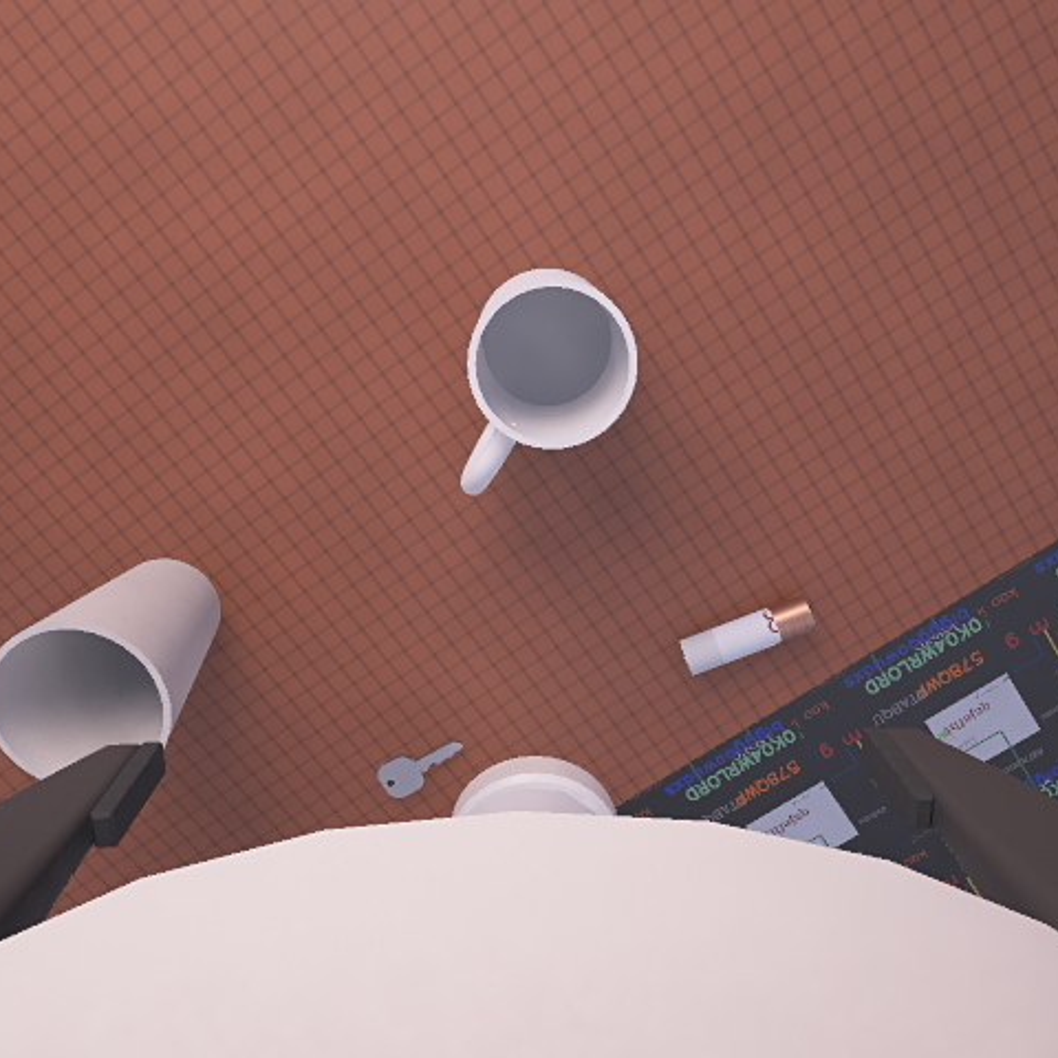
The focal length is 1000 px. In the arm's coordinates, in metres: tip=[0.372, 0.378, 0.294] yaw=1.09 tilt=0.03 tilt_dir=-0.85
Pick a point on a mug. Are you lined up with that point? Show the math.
Mug: at (545, 366)
Spot straight below the gripper: (518, 364)
Offset right in the picture: about 0.012 m
Offset up in the picture: about -0.002 m
Picture right, in the arm's axes = (cos(yaw), sin(yaw)) = (cos(1.09), sin(1.09)) = (0.462, 0.887)
Picture up, in the arm's axes = (-sin(yaw), cos(yaw)) = (-0.887, 0.462)
Move = offset right * picture right + offset up * picture up = 0.012 * (0.462, 0.887) + (-0.002) * (-0.887, 0.462) = (0.007, 0.010) m
New position = tip + move = (0.372, 0.378) + (0.007, 0.010) = (0.379, 0.388) m
Distance to move = sqrt(0.007^2 + 0.010^2) = 0.012 m
Lined up (within 0.02 m)? 0.012 < 0.02, so yes
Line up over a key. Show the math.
Key: at (413, 770)
Spot straight below the gripper: (518, 364)
Offset right in the picture: about -0.058 m
Offset up in the picture: about -0.211 m
Picture right, in the arm's axes = (cos(yaw), sin(yaw)) = (cos(1.09), sin(1.09)) = (0.462, 0.887)
Picture up, in the arm's axes = (-sin(yaw), cos(yaw)) = (-0.887, 0.462)
Move = offset right * picture right + offset up * picture up = -0.058 * (0.462, 0.887) + (-0.211) * (-0.887, 0.462) = (0.160, -0.149) m
New position = tip + move = (0.372, 0.378) + (0.160, -0.149) = (0.532, 0.229) m
Distance to move = sqrt(0.160^2 + (-0.149)^2) = 0.219 m
Lined up before moving (within 0.02 m)? 0.219 >= 0.02, so no
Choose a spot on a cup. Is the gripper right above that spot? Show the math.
Cup: at (93, 677)
Spot straight below the gripper: (518, 364)
Offset right in the picture: about -0.196 m
Offset up in the picture: about -0.136 m
Picture right, in the arm's axes = (cos(yaw), sin(yaw)) = (cos(1.09), sin(1.09)) = (0.462, 0.887)
Picture up, in the arm's axes = (-sin(yaw), cos(yaw)) = (-0.887, 0.462)
Move = offset right * picture right + offset up * picture up = -0.196 * (0.462, 0.887) + (-0.136) * (-0.887, 0.462) = (0.030, -0.237) m
New position = tip + move = (0.372, 0.378) + (0.030, -0.237) = (0.402, 0.141) m
Distance to move = sqrt(0.030^2 + (-0.237)^2) = 0.239 m
Lined up (within 0.02 m)? 0.239 >= 0.02, so no
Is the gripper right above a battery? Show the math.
Battery: at (748, 635)
Spot straight below the gripper: (518, 364)
Offset right in the picture: about 0.110 m
Offset up in the picture: about -0.131 m
Picture right, in the arm's axes = (cos(yaw), sin(yaw)) = (cos(1.09), sin(1.09)) = (0.462, 0.887)
Picture up, in the arm's axes = (-sin(yaw), cos(yaw)) = (-0.887, 0.462)
Move = offset right * picture right + offset up * picture up = 0.110 * (0.462, 0.887) + (-0.131) * (-0.887, 0.462) = (0.167, 0.037) m
New position = tip + move = (0.372, 0.378) + (0.167, 0.037) = (0.539, 0.415) m
Distance to move = sqrt(0.167^2 + 0.037^2) = 0.171 m
Lined up (within 0.02 m)? 0.171 >= 0.02, so no
